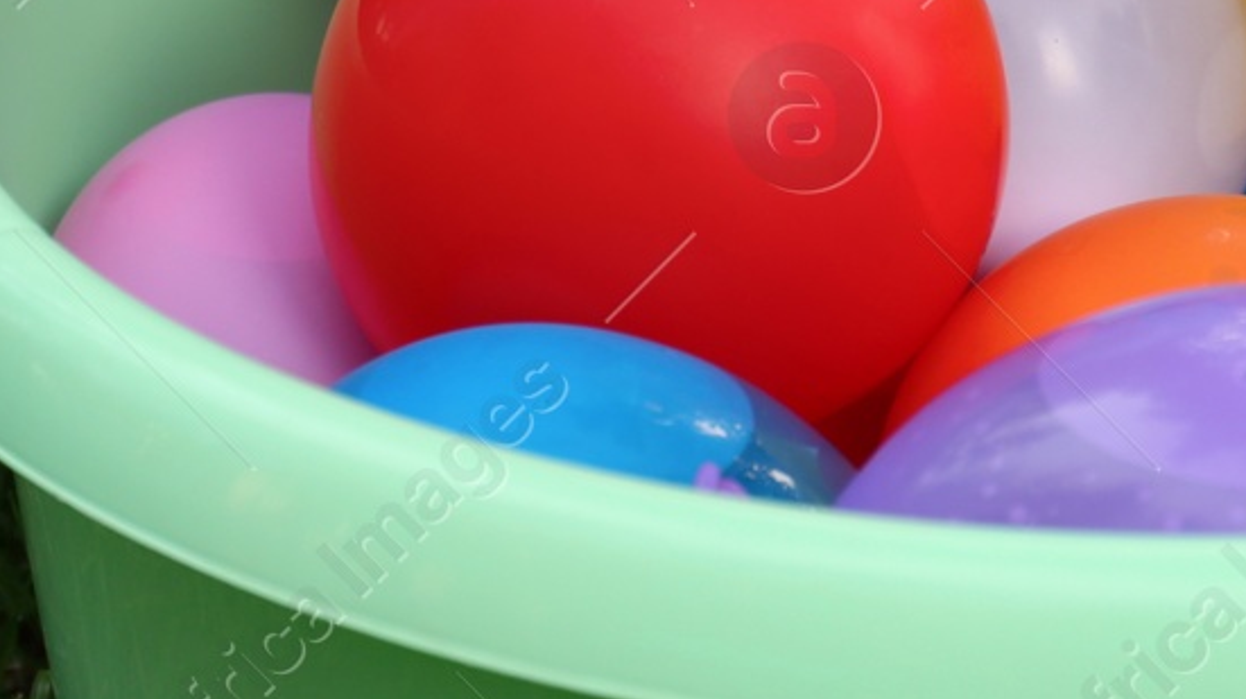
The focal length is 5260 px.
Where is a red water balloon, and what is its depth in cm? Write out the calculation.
Position in the image: (665, 96)
Endpoints: (326, 53), (998, 132)
Apparent size = √((998 - 326)² + (132 - 53)²) = 677 px
Real size ≈ 8.4 cm
Distance = focal length · real size / apparent size = 5260 · 8.4 / 677 = 65.3 cm
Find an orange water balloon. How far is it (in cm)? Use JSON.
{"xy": [1177, 268], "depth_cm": 65.4}
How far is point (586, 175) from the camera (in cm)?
65.2
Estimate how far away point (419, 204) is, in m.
0.656
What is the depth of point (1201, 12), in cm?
70.2
